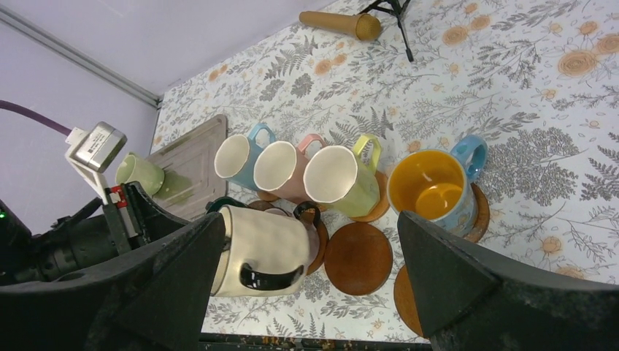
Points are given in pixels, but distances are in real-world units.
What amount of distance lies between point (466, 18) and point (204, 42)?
658 mm

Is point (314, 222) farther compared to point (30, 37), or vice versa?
point (30, 37)

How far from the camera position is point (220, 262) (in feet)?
0.89

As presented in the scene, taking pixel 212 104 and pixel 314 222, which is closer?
pixel 314 222

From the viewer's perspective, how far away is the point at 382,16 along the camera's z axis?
63.4 centimetres

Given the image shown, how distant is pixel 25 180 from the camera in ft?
2.44

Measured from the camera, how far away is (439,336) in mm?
103

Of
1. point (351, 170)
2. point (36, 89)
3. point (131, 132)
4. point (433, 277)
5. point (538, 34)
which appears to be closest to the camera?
point (433, 277)

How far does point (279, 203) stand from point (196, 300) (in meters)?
0.49

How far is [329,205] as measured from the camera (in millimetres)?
411

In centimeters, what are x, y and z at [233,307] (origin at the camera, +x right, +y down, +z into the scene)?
(-14.7, 23.7, 58.2)

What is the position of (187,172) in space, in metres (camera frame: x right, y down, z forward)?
(-0.322, -0.018, 0.809)

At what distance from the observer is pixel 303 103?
0.67 meters

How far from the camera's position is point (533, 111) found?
0.43 m

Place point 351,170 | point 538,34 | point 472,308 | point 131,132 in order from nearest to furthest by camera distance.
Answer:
point 472,308 < point 351,170 < point 538,34 < point 131,132

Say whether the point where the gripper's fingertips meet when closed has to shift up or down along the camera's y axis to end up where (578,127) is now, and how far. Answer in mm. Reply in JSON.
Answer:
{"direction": "up", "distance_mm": 83}

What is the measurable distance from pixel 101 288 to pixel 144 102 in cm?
115.8

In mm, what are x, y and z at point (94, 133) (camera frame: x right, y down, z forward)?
(-196, -41, 281)

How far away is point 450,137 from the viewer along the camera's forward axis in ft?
1.56

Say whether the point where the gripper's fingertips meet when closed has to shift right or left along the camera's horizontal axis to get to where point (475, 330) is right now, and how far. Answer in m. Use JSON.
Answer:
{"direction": "right", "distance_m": 0.042}

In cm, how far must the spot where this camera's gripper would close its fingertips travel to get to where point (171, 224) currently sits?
21.9

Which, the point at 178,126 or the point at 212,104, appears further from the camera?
the point at 178,126

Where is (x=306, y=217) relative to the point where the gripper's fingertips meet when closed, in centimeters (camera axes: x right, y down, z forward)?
(-1.0, 4.4, 36.5)

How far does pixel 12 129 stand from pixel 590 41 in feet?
3.73

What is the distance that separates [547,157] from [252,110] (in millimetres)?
582

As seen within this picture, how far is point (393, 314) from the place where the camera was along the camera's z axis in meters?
0.43

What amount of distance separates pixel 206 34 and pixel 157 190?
439mm
